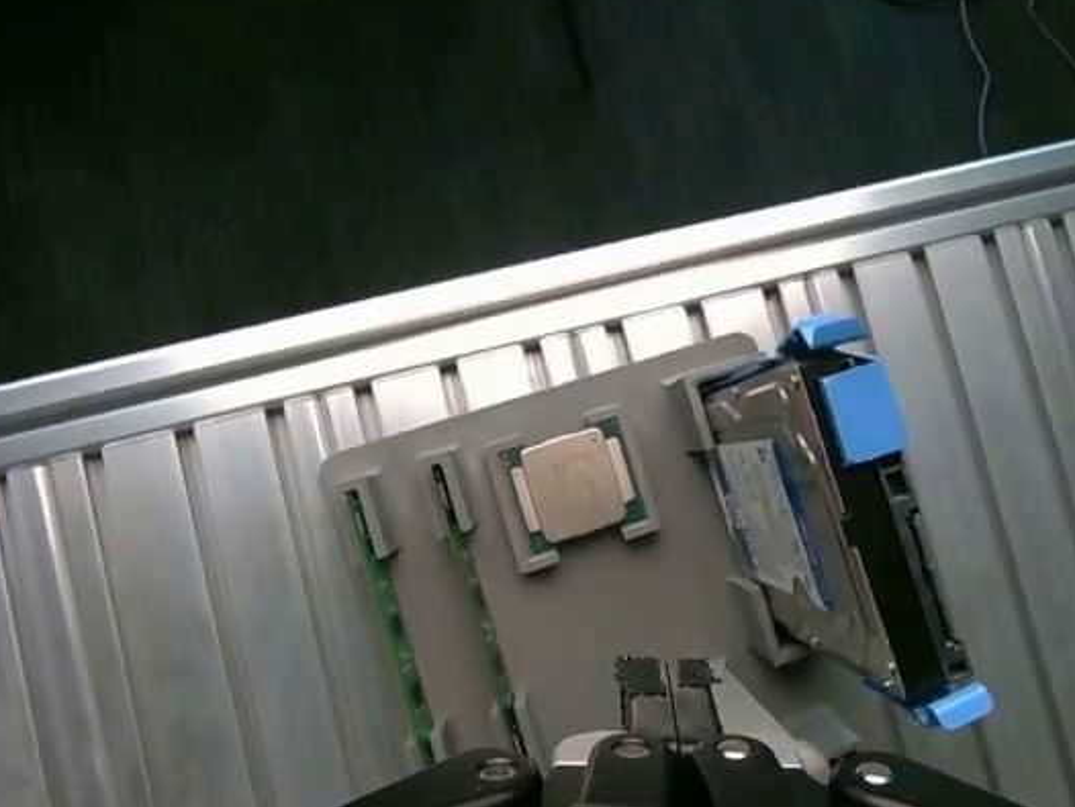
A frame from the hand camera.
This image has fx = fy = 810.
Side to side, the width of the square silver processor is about 3.9 cm.
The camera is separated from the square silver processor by 35.1 cm.
